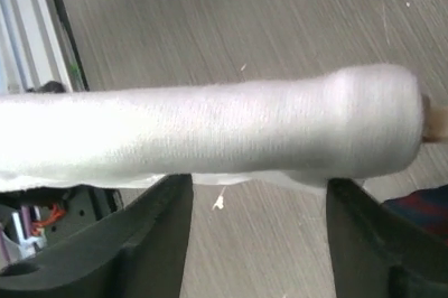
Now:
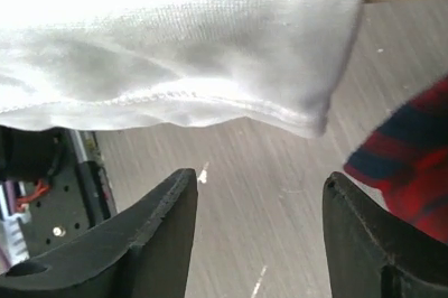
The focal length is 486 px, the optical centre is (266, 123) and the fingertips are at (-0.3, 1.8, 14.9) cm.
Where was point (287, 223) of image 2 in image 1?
[307, 251]
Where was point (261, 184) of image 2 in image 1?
[279, 210]
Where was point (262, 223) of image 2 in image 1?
[281, 251]
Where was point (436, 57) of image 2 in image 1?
out of view
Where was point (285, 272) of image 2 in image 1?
out of view
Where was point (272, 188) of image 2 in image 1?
[291, 215]
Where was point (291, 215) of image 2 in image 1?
[311, 243]
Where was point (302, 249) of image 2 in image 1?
[323, 278]
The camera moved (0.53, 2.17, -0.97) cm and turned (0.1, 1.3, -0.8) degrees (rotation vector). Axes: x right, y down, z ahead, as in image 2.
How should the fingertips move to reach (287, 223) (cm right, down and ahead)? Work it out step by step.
Same point in image 1: (307, 251)
Lens distortion: small
With the camera's turn undone = (307, 251) rotated by (-0.1, -1.3, 0.8) degrees = (294, 252)
Disparity in y = 252 - 223 = 29 px
Pixels from centre = 252 - 123 = 129 px
Depth = (focal length * move down - pixels from centre * move ahead) / disparity = (486 * 2.17 - 129 * (-0.97)) / 29 = (1054.62 - (-125.13)) / 29 = 1179.75 / 29 = 40.7 cm
Right of the camera = (x - centre x) * depth / focal length = (287 - 266) * 40.7 / 486 = 1.8 cm
Down from the camera = (y - centre y) * depth / focal length = (223 - 123) * 40.7 / 486 = 8.4 cm
Offset = (right, down, depth) - fingertips = (1.8, 8.4, 40.7) - (-0.3, 1.8, 14.9) = (2.1, 6.6, 25.8) cm
Would closing now pinch that exact spot? no
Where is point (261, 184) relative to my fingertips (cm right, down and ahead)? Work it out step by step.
Same point in image 1: (279, 210)
Lens distortion: small
With the camera's turn undone = (279, 210) rotated by (-0.1, -1.3, 0.8) degrees = (267, 211)
Disparity in y = 211 - 184 = 27 px
Pixels from centre = 211 - 123 = 88 px
Depth = (focal length * move down - pixels from centre * move ahead) / disparity = (486 * 2.17 - 88 * (-0.97)) / 27 = (1054.62 - (-85.36)) / 27 = 1139.98 / 27 = 42.2 cm
Right of the camera = (x - centre x) * depth / focal length = (261 - 266) * 42.2 / 486 = -0.4 cm
Down from the camera = (y - centre y) * depth / focal length = (184 - 123) * 42.2 / 486 = 5.3 cm
Offset = (right, down, depth) - fingertips = (-0.4, 5.3, 42.2) - (-0.3, 1.8, 14.9) = (-0.1, 3.5, 27.3) cm
Would closing now pinch that exact spot? no
